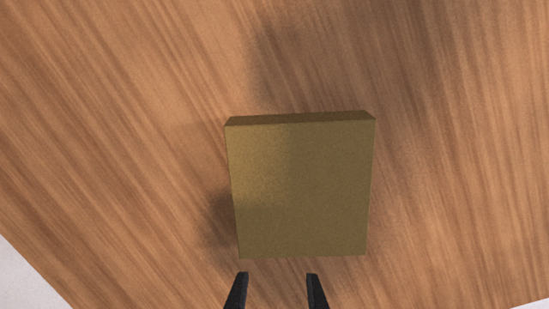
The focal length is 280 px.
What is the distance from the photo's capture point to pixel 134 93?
0.551 ft

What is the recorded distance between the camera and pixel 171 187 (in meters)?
0.19

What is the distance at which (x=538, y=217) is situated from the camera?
19.3cm

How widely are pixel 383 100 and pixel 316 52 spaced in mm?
49

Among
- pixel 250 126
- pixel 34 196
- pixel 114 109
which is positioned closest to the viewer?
pixel 250 126

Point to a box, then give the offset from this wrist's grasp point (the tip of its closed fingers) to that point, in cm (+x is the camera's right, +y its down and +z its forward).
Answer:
(301,183), offset (1.4, -3.1, 5.0)

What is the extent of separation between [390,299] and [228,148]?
0.594 ft

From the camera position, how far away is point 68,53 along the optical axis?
161 millimetres

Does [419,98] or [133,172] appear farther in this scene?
[133,172]

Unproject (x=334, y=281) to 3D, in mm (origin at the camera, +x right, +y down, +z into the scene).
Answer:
(46, 99, 218)

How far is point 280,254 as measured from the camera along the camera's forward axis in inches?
7.04

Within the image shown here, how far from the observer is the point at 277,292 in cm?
22.3

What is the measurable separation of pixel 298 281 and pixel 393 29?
0.610 ft

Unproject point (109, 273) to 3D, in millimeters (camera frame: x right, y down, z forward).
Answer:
(-129, 93, 219)

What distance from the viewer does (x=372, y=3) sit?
148 mm

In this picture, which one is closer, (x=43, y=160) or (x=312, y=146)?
(x=312, y=146)

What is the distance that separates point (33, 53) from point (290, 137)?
155mm

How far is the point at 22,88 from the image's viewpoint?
0.553 ft
